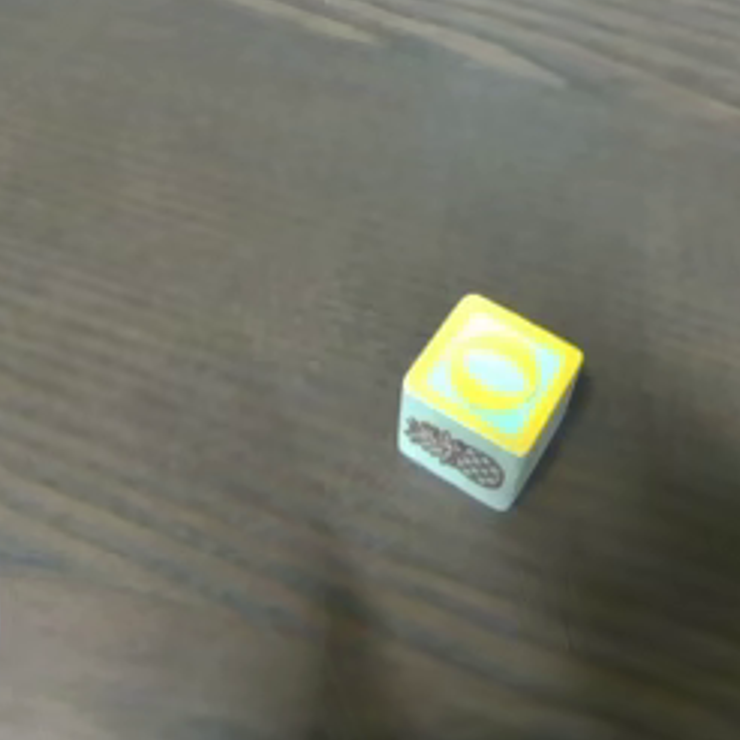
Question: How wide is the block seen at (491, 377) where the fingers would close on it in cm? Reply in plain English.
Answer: Probably around 3 cm.

